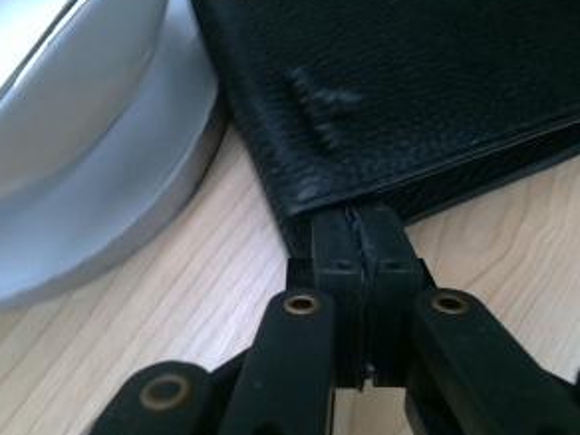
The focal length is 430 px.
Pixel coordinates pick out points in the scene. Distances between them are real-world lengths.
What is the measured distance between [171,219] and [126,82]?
0.05 m

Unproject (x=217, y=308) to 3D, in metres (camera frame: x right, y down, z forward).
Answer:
(-0.022, 0.028, 0.133)

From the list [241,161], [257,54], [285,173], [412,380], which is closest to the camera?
[412,380]

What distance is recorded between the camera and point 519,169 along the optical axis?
0.13 meters

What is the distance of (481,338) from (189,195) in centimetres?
10.4

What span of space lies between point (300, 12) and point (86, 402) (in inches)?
5.20

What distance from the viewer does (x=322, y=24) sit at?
0.407 feet

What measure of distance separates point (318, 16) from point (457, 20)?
0.04 metres

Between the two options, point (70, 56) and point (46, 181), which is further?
point (46, 181)

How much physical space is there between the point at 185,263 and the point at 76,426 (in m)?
0.06

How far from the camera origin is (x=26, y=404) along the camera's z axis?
0.13 metres

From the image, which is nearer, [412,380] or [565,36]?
[412,380]

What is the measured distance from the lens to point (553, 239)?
5.18 inches

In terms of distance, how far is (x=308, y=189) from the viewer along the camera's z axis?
0.314 ft

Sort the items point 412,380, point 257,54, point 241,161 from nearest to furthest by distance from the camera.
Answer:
point 412,380 → point 257,54 → point 241,161

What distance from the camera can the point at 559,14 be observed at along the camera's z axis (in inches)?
4.78

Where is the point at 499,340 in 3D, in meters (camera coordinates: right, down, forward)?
(0.031, 0.018, 0.063)

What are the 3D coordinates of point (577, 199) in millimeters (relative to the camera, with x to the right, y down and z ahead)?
(92, -6, 134)

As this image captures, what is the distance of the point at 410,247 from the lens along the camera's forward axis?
3.28 inches

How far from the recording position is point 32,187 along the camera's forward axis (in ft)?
0.45

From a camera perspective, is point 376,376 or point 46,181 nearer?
point 376,376

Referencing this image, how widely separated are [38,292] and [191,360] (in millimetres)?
50

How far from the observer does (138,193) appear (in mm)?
133
